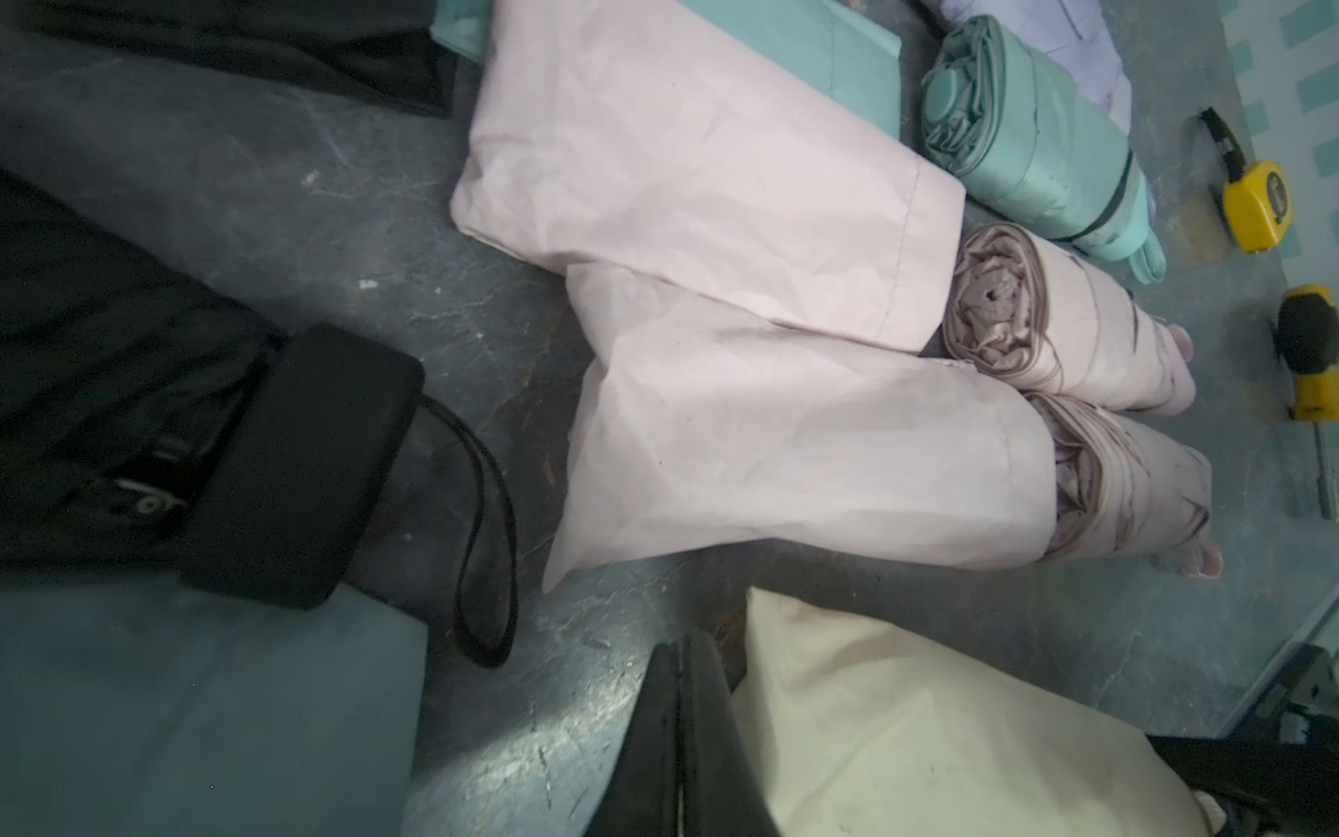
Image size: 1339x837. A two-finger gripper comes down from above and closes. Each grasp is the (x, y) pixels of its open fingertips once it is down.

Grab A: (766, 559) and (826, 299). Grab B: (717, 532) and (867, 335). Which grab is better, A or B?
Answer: A

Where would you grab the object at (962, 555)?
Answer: [[798, 566], [828, 302]]

